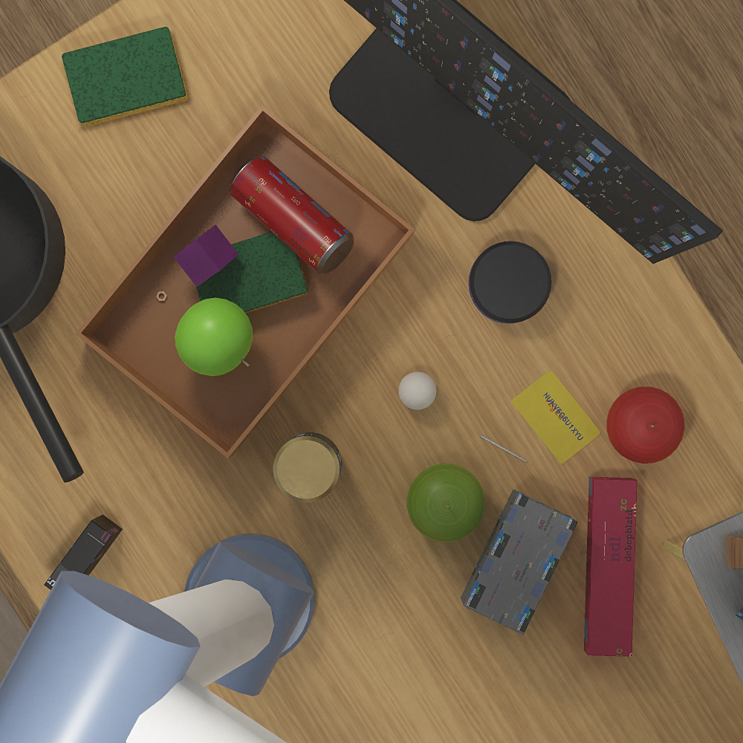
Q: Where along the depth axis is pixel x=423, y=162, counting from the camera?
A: 1.85 meters
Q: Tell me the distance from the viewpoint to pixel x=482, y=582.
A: 1.79 meters
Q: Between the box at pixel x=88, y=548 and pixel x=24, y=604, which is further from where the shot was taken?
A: Pixel x=24, y=604
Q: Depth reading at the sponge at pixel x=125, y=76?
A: 1.83 meters
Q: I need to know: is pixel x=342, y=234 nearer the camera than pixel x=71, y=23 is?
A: Yes
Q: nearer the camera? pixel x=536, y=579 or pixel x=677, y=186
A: Pixel x=536, y=579
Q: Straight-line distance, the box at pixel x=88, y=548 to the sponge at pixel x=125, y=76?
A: 0.49 meters
